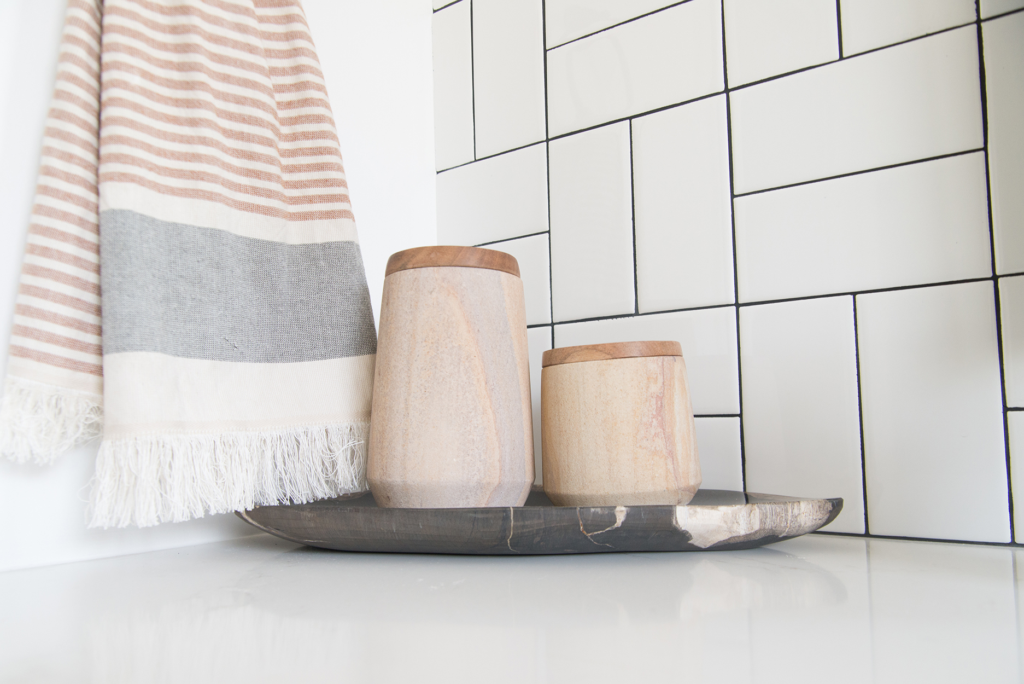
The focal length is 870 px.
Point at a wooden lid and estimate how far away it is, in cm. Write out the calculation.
Position in the image: (451, 259)
Opposite edges: (388, 259), (518, 262)
Size in the image = sqrt((518 - 388)^2 + (262 - 259)^2) = 130 px
Physical size: about 9.5 cm
Distance = focal length * physical size / size in the image = 870 * 9.5 / 130 = 63.6 cm
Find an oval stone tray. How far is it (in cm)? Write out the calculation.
Position in the image: (547, 526)
Opposite edges: (235, 514), (838, 514)
Size in the image = 838 - 235 = 603 px
Physical size: about 39.3 cm
Distance = focal length * physical size / size in the image = 870 * 39.3 / 603 = 56.7 cm
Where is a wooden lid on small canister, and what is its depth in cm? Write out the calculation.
Position in the image: (609, 352)
Opposite edges: (540, 358), (681, 347)
Size in the image = sqrt((681 - 540)^2 + (358 - 347)^2) = 141 px
Physical size: about 10.0 cm
Distance = focal length * physical size / size in the image = 870 * 10.0 / 141 = 61.7 cm
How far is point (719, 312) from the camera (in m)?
0.782
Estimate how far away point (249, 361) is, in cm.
65.7
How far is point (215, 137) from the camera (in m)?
0.669
